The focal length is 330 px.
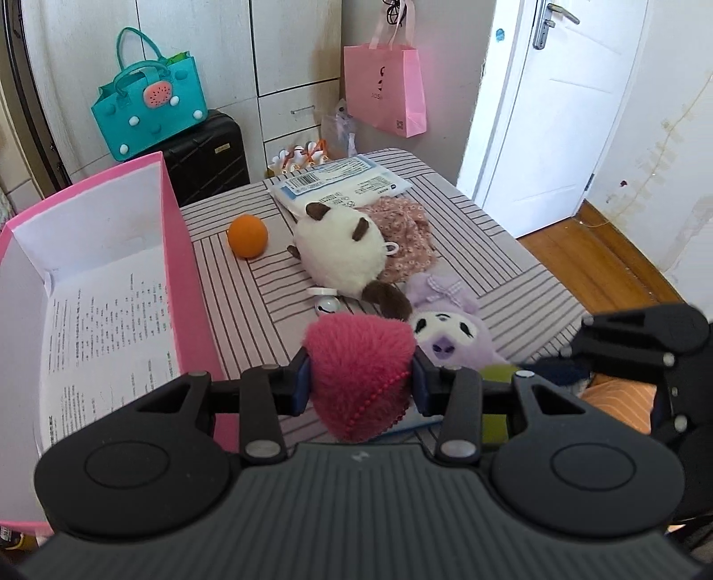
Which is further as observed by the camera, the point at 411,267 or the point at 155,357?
the point at 411,267

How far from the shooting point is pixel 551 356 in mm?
161

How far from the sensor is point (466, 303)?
249mm

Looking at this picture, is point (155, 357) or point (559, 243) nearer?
point (155, 357)

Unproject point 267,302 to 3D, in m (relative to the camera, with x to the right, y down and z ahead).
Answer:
(-0.082, 0.025, 0.289)

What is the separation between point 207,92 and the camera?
34.51 inches

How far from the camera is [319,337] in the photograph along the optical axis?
14.5 cm

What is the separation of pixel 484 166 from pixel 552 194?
21.71 inches

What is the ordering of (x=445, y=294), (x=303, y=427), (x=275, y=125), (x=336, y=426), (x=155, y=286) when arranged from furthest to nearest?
(x=275, y=125), (x=155, y=286), (x=445, y=294), (x=303, y=427), (x=336, y=426)

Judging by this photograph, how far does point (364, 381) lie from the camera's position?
12.8 cm

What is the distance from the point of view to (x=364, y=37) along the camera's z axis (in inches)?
36.34

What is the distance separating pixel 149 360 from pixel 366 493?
26.2cm

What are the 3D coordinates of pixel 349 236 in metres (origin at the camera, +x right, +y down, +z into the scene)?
(-0.008, -0.030, 0.256)

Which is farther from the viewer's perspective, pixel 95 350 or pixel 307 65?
pixel 307 65

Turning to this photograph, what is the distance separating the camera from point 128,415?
61 millimetres

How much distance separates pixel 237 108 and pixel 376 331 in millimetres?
1117

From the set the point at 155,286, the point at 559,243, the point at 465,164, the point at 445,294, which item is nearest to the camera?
the point at 445,294

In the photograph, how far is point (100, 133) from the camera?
2.334 ft

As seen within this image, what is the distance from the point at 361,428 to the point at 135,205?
0.983 feet

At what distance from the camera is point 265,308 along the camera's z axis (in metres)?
0.285

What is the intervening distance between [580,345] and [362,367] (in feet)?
0.411

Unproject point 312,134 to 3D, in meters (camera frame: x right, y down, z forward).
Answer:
(-0.188, -0.569, 1.258)

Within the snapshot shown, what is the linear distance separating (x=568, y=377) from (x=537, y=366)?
0.066ft
